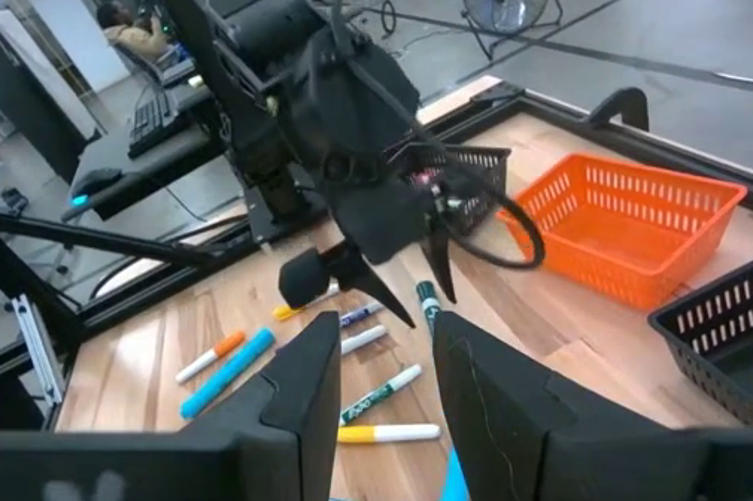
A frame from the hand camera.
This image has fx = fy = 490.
<question>What is the forward (approach-axis) distance from the jaw tips to the white marker @ [354, 343]?</question>
<answer>Approximately 30.6 centimetres.</answer>
<question>What is the forward (approach-axis) distance from the jaw tips to the black basket @ [737, 328]?</question>
<answer>Approximately 18.5 centimetres.</answer>
<question>The white marker @ [354, 343]: does the gripper go up or down in its camera picture to point straight at it?</question>
<answer>Direction: down.</answer>
<question>For the next grasp on the black basket @ [737, 328], shift left or shift right?</question>
<answer>For the black basket @ [737, 328], it's right.</answer>
